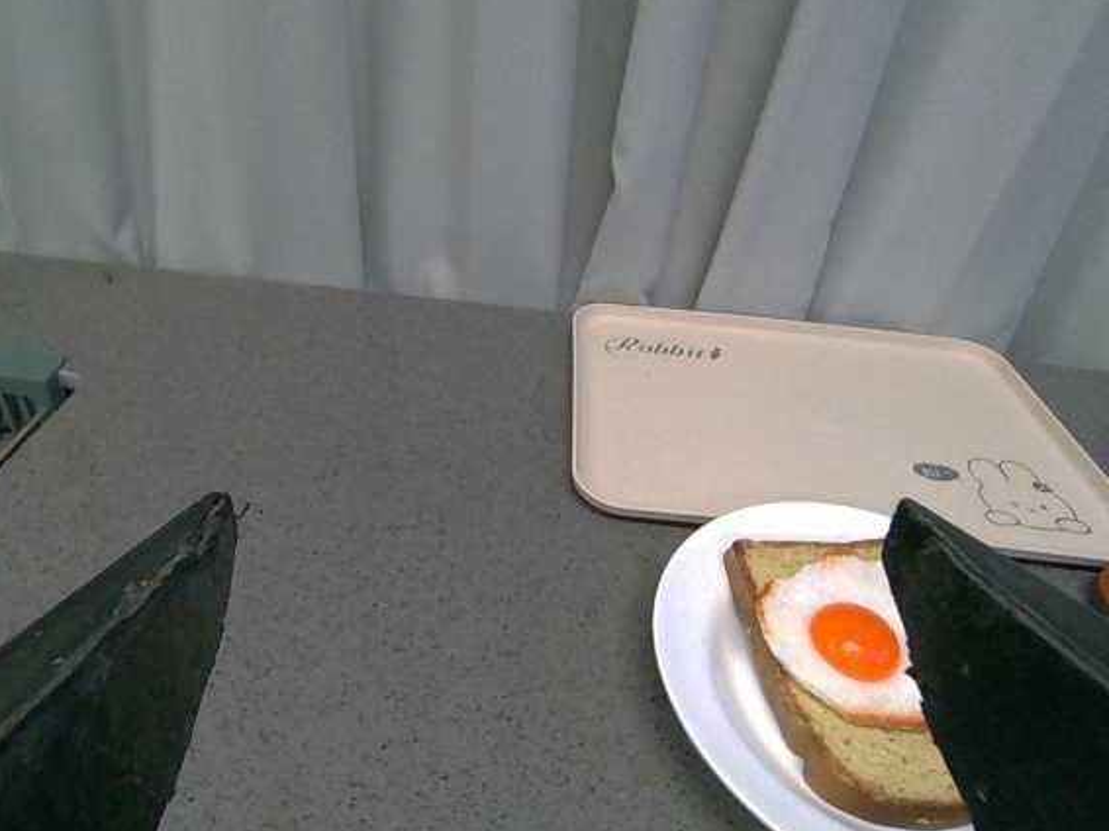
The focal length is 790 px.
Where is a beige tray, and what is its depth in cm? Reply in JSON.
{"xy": [706, 414], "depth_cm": 59.2}
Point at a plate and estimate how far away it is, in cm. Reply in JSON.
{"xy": [702, 645], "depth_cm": 39.4}
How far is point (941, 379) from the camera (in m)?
0.66
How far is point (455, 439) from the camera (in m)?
0.55
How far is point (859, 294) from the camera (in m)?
0.68
